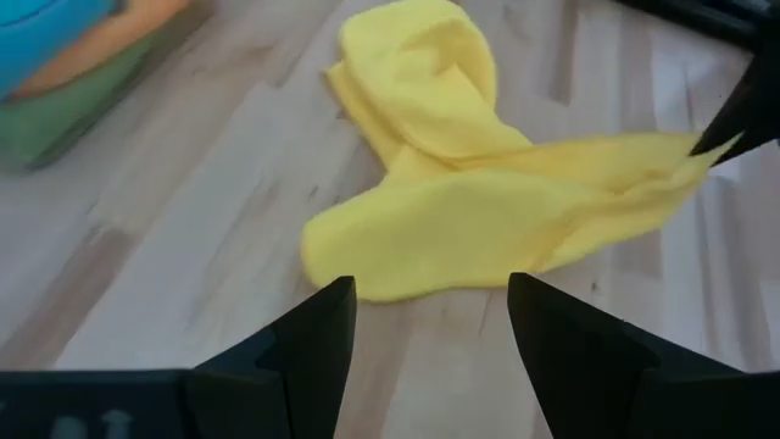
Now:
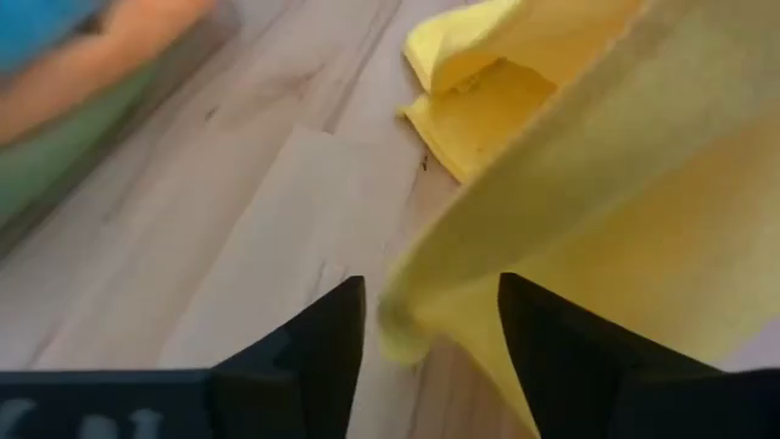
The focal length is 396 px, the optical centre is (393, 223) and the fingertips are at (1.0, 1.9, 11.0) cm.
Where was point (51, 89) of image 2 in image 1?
[96, 50]
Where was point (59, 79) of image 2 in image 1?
[100, 44]
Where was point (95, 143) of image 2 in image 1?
[114, 89]
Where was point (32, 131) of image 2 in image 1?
[73, 79]
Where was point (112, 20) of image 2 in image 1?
[133, 4]
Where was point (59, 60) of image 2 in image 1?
[99, 32]
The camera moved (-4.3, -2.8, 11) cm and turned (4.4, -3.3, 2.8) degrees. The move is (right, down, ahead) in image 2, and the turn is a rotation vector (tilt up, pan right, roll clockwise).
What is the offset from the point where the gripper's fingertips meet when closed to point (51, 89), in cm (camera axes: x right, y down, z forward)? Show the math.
In image 1: (96, 50)
Lens distortion: small
Corrected for the turn = (96, 50) rotated by (-4.4, 3.3, -2.8) degrees = (131, 104)
Disparity in x = 131 − 51 = 80 px
Pixels from centre = 131 − 393 = -262 px
Depth = (focal length × move right − pixels from centre × move ahead) ÷ disparity = (396 × (-4.3) − (-262) × 11) ÷ 80 = (-1702.8 − (-2882)) ÷ 80 = 1179.2 ÷ 80 = 14.7 cm
Right of the camera ≈ -12.9 cm
Down from the camera ≈ -5.1 cm
Offset = (right, down, depth) − fingertips = (-12.9, -5.1, 14.7) − (1.0, 1.9, 11.0) = (-13.9, -7.0, 3.7) cm
Would the fingertips close on that exact spot? no
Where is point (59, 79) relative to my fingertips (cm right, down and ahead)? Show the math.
In image 1: (100, 44)
Lens distortion: small
Corrected for the turn = (100, 44) rotated by (-4.4, 3.3, -2.8) degrees = (135, 98)
Disparity in x = 135 − 59 = 76 px
Pixels from centre = 135 − 393 = -258 px
Depth = (focal length × move right − pixels from centre × move ahead) ÷ disparity = (396 × (-4.3) − (-258) × 11) ÷ 76 = (-1702.8 − (-2838)) ÷ 76 = 1135.2 ÷ 76 = 14.9 cm
Right of the camera ≈ -12.8 cm
Down from the camera ≈ -5.5 cm
Offset = (right, down, depth) − fingertips = (-12.8, -5.5, 14.9) − (1.0, 1.9, 11.0) = (-13.8, -7.4, 3.9) cm
Would the fingertips close on that exact spot? no
